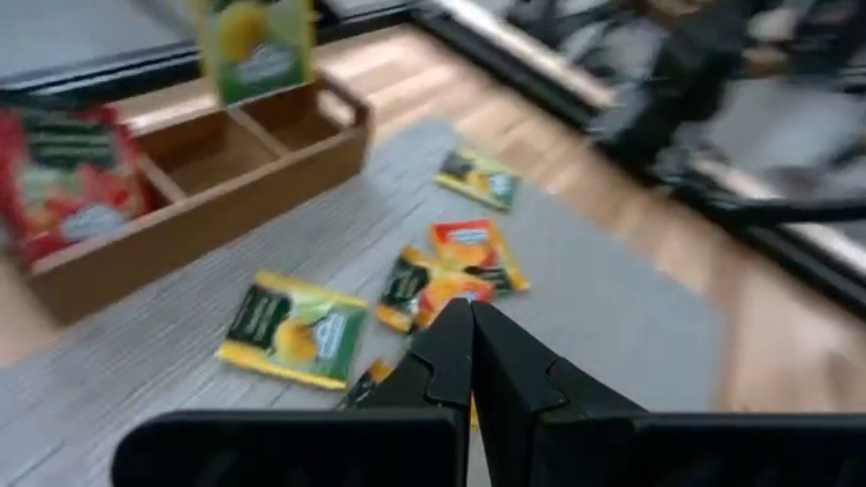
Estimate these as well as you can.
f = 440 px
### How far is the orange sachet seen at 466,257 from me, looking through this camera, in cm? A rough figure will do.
36 cm

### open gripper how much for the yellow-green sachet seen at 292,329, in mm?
78 mm

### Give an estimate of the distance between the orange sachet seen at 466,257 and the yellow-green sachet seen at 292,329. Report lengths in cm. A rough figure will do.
15 cm

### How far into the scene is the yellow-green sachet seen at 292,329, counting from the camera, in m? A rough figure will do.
0.28 m

